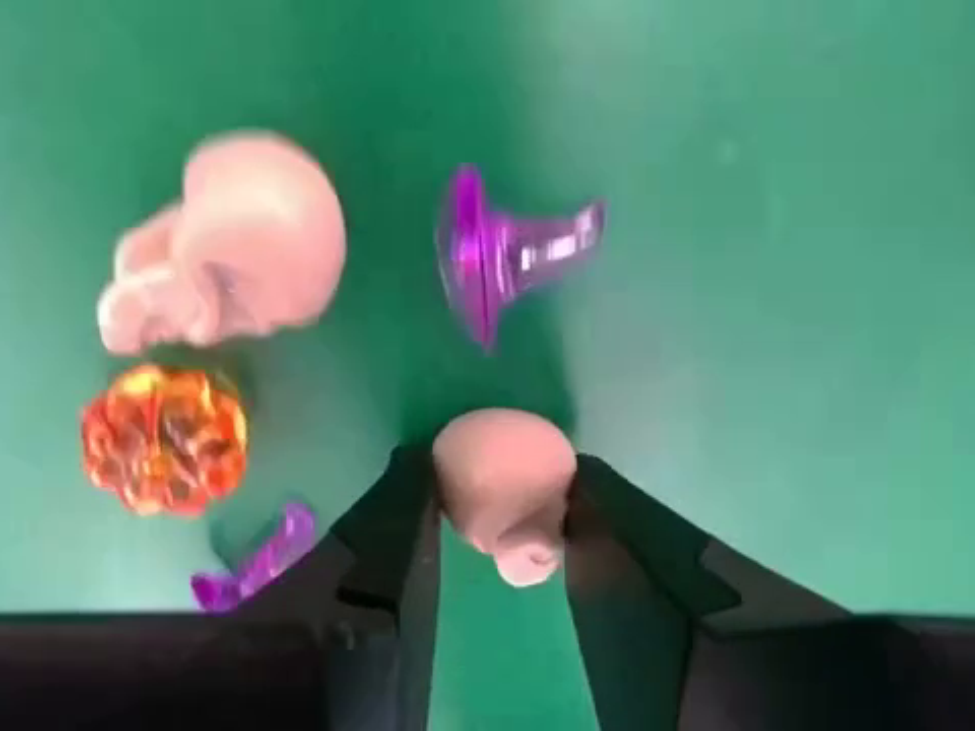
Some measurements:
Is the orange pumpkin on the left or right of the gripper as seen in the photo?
Left
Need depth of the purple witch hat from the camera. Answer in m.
0.081 meters
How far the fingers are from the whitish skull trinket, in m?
0.022 meters
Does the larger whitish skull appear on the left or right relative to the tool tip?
Left
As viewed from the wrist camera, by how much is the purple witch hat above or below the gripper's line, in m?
0.041 meters up
